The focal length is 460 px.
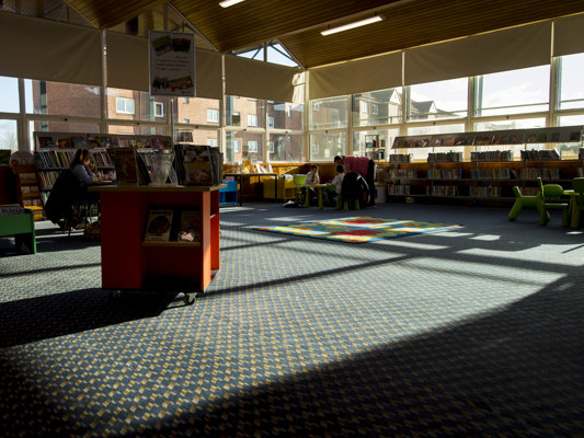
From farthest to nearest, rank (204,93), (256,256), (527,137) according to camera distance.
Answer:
(204,93), (527,137), (256,256)

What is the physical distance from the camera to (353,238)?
650 centimetres

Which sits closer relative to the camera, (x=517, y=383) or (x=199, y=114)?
(x=517, y=383)

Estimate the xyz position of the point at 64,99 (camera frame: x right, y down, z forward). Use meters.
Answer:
(-5.34, -2.81, 10.71)

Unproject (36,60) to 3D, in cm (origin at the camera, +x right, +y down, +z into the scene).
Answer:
(-567, -352, 1013)

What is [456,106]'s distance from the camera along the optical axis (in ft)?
42.7

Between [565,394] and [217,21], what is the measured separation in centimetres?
1260

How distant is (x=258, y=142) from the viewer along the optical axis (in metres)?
15.0

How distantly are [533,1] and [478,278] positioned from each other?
30.7 feet

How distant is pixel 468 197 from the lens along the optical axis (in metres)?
12.2

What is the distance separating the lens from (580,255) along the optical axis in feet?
17.2

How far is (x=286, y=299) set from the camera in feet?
11.6

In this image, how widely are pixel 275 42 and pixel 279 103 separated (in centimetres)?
193

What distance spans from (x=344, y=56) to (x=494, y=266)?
1131 centimetres

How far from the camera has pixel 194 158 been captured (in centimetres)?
341

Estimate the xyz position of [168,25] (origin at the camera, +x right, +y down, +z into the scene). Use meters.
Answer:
(-3.36, -5.24, 12.47)

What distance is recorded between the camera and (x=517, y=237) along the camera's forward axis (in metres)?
6.65

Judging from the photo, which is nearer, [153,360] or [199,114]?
[153,360]

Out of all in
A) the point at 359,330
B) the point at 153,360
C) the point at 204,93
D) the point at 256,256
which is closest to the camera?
the point at 153,360

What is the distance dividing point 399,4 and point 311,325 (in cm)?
1063

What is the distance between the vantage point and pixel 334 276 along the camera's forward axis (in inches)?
169

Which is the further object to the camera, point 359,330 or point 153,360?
point 359,330

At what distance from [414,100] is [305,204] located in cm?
485
